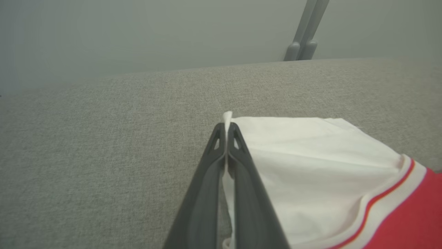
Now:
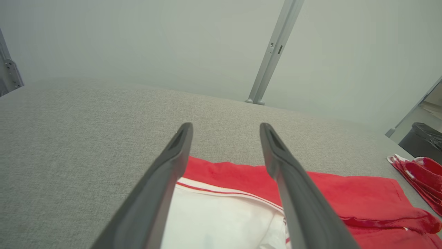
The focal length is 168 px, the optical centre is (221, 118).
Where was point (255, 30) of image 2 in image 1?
out of view
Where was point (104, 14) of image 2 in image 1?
out of view
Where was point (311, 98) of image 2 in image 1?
[391, 21]
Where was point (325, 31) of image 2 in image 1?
out of view
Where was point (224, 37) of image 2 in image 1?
out of view
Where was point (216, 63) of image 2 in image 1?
out of view
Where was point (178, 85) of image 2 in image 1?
[187, 47]
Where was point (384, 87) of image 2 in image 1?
out of view
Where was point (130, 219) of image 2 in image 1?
on the gripper
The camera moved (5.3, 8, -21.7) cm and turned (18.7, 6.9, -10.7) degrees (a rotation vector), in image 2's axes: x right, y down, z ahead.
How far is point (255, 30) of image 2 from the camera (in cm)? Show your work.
In image 1: out of view, so can't triangulate
Depth by eye ≈ 63.8 cm
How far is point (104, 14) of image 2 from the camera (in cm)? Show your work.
In image 1: out of view, so can't triangulate
Depth by eye ≈ 54.7 cm
